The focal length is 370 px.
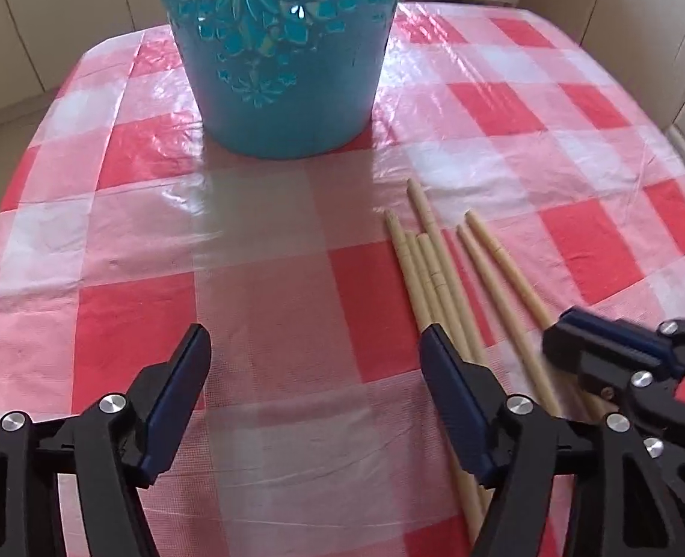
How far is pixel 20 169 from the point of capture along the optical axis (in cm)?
16.1

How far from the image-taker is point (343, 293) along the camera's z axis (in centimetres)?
14.5

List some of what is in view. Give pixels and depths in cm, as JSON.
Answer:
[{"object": "red-and-white checked tablecloth", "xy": [290, 325], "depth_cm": 13.7}]

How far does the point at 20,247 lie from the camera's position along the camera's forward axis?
0.14 metres

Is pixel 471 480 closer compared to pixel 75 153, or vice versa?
pixel 471 480

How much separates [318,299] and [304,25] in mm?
104

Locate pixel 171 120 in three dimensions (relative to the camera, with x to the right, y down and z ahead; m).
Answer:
(-0.101, -0.092, 0.187)

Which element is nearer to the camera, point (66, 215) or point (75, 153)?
point (66, 215)

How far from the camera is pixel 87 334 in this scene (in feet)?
0.41

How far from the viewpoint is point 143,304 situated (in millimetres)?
134

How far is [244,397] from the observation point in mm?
122

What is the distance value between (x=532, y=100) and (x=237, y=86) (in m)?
0.21

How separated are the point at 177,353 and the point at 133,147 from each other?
5.54 inches

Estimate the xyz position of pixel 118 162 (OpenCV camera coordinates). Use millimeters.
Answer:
(-122, -61, 168)

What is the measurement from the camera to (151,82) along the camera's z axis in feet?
0.67

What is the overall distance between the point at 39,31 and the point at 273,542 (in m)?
1.22

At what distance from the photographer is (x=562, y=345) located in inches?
4.94

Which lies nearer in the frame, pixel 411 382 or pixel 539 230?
pixel 411 382
